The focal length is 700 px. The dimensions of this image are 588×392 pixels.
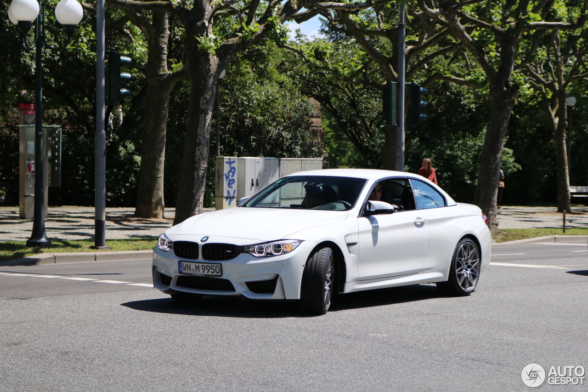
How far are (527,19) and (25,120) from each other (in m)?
13.0

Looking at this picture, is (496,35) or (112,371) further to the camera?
(496,35)

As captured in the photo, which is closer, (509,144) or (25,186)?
(25,186)

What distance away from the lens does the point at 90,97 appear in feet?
90.0

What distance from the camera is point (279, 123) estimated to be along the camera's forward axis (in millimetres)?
34094

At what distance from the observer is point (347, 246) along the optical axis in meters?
7.21

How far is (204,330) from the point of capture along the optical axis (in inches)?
246

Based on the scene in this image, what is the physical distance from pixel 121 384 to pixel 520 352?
3.19 meters

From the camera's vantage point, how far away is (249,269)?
662 centimetres

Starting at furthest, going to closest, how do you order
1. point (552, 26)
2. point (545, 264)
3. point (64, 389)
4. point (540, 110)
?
point (540, 110) > point (552, 26) > point (545, 264) > point (64, 389)

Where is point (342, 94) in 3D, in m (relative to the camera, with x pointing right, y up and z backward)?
(2.53, 5.22, -36.09)

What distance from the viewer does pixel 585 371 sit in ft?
16.9

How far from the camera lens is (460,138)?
33.9 metres

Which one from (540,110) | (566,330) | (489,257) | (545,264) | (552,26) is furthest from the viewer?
(540,110)

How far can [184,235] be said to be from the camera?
700 centimetres

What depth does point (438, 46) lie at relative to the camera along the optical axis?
103ft

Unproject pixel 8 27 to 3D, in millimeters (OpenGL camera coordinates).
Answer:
(-9577, 5646, -23391)

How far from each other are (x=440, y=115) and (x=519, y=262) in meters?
23.1

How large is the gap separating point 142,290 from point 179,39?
67.0 feet

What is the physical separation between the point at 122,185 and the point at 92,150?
1834 millimetres

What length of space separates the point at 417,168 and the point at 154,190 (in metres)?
15.9

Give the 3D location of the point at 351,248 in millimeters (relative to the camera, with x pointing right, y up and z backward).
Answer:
(594, -544, -7254)

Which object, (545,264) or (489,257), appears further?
(545,264)
